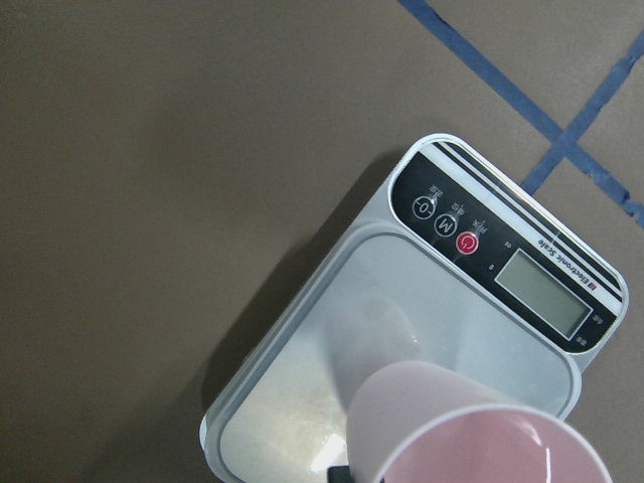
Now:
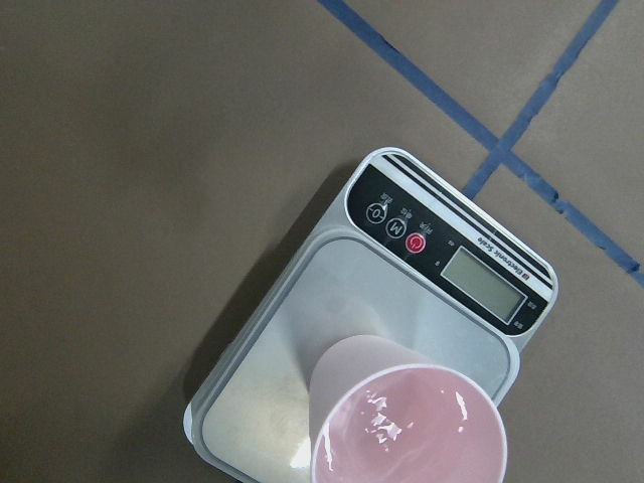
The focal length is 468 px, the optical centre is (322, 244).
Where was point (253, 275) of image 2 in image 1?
[282, 272]
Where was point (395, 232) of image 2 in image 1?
[445, 230]
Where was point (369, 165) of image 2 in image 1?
[418, 153]
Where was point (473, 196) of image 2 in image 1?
[532, 193]
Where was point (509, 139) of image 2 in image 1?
[575, 130]
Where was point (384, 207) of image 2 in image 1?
[433, 201]
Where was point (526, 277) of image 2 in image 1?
[593, 287]
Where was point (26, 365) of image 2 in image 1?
[31, 362]
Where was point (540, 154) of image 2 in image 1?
[610, 148]
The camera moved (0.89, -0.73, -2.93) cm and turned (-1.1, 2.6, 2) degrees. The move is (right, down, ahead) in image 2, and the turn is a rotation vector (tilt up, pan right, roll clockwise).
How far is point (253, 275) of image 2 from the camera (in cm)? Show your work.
In image 1: (282, 272)
Lens distortion: small
Corrected for the turn = (282, 272) rotated by (1.1, -2.6, -2) degrees = (261, 265)
Parallax in y = 265 - 275 = -10 px
Pixels from centre = 265 - 244 = 21 px
Depth = (focal length * move down - pixels from centre * move ahead) / parallax = (468 * (-0.73) - 21 * (-2.93)) / (-10) = (-341.64 - (-61.53)) / (-10) = -280.11 / (-10) = 28.0 cm
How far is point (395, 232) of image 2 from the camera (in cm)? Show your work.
In image 1: (445, 230)
Lens distortion: small
Corrected for the turn = (445, 230) rotated by (1.1, -2.6, -2) degrees = (422, 217)
Parallax in x = 422 - 395 = 27 px
Pixels from centre = 422 - 322 = 100 px
Depth = (focal length * move right - pixels from centre * move ahead) / parallax = (468 * 0.89 - 100 * (-2.93)) / 27 = (416.52 - (-293)) / 27 = 709.52 / 27 = 26.3 cm
